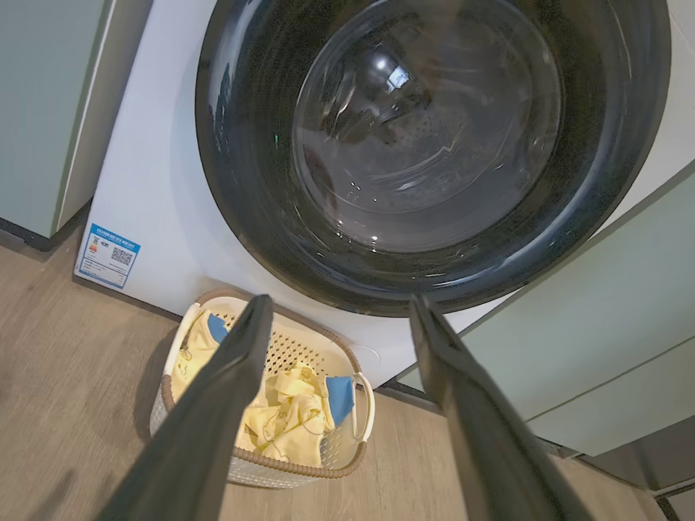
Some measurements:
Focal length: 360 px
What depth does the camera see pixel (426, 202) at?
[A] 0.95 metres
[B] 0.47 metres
[B] 0.47 metres
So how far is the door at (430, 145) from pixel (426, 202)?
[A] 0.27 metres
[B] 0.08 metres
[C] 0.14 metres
[B] 0.08 metres
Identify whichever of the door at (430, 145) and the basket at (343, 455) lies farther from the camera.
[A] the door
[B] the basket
[B] the basket
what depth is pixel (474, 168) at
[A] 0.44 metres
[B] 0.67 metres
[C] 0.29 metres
[A] 0.44 metres
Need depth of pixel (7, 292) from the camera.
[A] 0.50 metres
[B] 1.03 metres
[A] 0.50 metres
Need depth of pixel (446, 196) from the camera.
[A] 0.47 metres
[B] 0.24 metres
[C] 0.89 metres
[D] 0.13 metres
[A] 0.47 metres
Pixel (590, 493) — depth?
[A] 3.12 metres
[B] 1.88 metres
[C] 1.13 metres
[C] 1.13 metres
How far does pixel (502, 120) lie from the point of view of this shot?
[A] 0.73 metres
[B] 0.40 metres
[B] 0.40 metres
